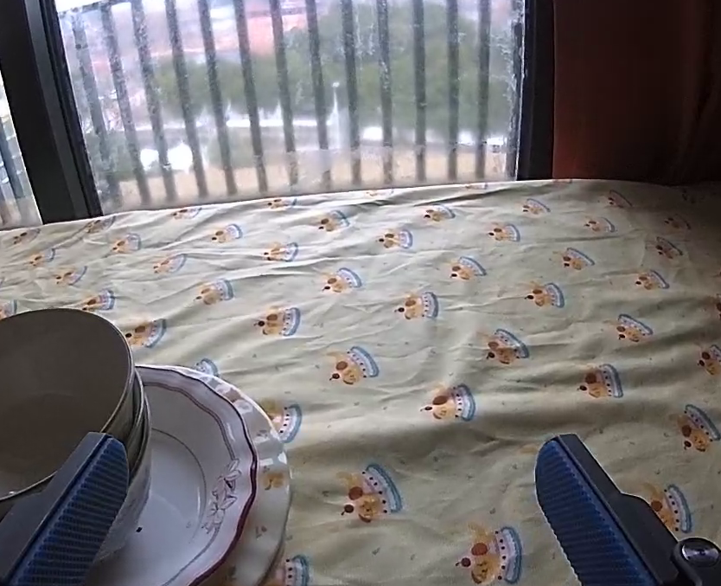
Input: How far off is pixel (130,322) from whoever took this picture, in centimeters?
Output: Estimated at 44.2 cm.
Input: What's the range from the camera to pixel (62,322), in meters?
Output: It's about 0.237 m away.
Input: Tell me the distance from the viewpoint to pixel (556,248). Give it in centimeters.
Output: About 51.9 cm.
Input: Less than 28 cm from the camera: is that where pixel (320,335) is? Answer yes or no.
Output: No.
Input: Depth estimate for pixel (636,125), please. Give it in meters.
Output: Close to 0.602 m.
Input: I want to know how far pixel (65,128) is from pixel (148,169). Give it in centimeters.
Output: Best guess: 15.6 cm.
